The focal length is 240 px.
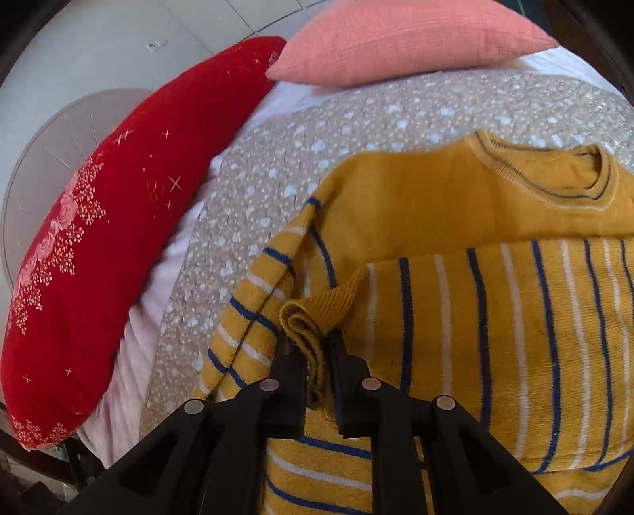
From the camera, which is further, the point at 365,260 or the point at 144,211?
the point at 144,211

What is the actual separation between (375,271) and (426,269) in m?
0.03

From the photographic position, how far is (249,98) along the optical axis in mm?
440

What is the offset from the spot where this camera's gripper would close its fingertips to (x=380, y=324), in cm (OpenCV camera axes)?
(3.4, -0.9, -0.6)

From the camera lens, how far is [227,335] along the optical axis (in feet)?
0.47

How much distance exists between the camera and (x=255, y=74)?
17.65 inches

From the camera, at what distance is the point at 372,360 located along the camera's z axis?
4.65 inches

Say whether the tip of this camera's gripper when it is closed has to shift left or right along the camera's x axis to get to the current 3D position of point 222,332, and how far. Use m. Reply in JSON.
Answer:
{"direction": "left", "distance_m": 0.059}

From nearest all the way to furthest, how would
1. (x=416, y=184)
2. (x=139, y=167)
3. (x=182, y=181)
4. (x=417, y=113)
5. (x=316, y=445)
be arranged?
(x=316, y=445)
(x=416, y=184)
(x=417, y=113)
(x=139, y=167)
(x=182, y=181)

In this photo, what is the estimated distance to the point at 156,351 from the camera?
8.73 inches

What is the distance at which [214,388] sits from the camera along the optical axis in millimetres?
142

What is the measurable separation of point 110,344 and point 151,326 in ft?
0.43

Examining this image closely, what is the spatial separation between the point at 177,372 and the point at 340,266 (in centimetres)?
18.5

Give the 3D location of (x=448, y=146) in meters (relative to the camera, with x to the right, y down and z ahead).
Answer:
(0.105, -0.098, 0.151)

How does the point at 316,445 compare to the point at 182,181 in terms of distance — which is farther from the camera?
the point at 182,181

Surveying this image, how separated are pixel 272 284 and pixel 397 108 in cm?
23.0

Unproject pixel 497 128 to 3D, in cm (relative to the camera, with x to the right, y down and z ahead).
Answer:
(16.8, -13.2, 14.6)

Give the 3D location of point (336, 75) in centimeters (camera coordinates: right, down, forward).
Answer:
(3.1, -26.8, 25.0)

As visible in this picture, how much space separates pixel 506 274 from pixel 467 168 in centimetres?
8.3

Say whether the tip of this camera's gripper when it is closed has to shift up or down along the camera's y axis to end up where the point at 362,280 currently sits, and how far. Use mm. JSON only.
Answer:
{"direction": "up", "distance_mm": 32}

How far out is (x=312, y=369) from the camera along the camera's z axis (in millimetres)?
102

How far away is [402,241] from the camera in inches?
5.55

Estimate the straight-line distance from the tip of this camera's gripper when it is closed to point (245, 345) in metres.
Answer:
0.04

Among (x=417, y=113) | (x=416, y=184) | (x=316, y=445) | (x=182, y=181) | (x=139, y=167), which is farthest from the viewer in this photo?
(x=182, y=181)

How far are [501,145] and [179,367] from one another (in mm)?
341

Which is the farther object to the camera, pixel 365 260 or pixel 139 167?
pixel 139 167

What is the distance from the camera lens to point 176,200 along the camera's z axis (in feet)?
1.05
